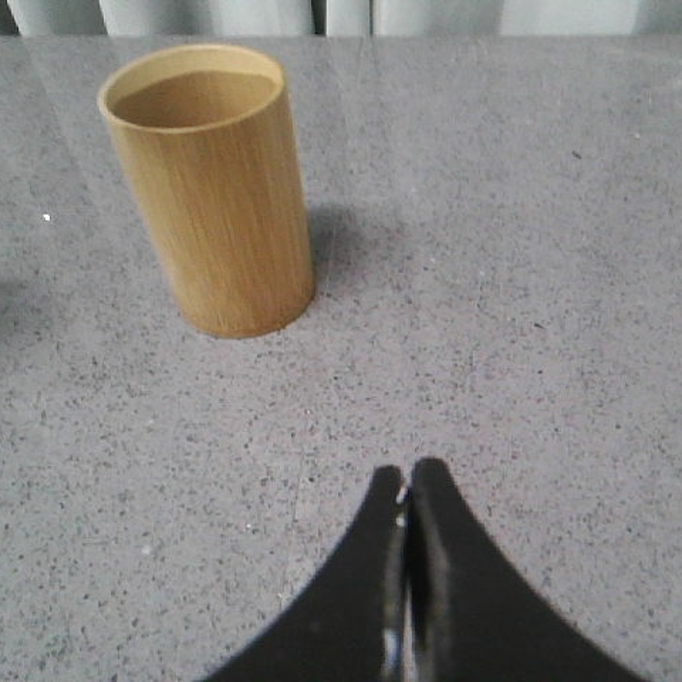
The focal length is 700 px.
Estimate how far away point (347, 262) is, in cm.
43.1
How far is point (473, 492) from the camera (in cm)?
32.0
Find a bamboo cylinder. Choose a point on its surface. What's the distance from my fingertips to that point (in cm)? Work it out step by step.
Where the fingertips would meet: at (425, 516), depth ≈ 11.7 cm
Bamboo cylinder: at (256, 284), depth ≈ 36.2 cm
Ahead = object depth - fingertip depth = 36.2 - 11.7 = 24.5 cm
Right of the fingertips ≈ -8.1 cm
Down from the fingertips ≈ -5.2 cm
Straight-line distance = sqrt(ahead^2 + right^2 + down^2) = sqrt(24.5^2 + (-8.1)^2 + (-5.2)^2) = 26.3 cm
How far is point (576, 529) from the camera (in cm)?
30.7
